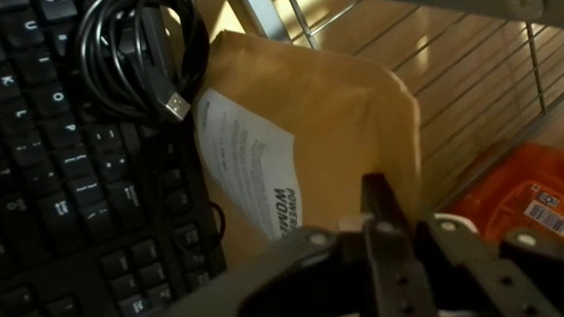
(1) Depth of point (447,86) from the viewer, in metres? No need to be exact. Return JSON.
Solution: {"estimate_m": 0.42}
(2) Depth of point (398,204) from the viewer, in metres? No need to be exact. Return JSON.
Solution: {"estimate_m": 0.14}
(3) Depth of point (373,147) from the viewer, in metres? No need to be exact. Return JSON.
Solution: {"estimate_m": 0.16}
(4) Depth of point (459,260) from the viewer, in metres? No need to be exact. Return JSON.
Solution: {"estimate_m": 0.11}
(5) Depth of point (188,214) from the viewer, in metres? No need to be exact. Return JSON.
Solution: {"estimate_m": 0.34}
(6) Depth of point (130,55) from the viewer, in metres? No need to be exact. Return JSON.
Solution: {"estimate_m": 0.26}
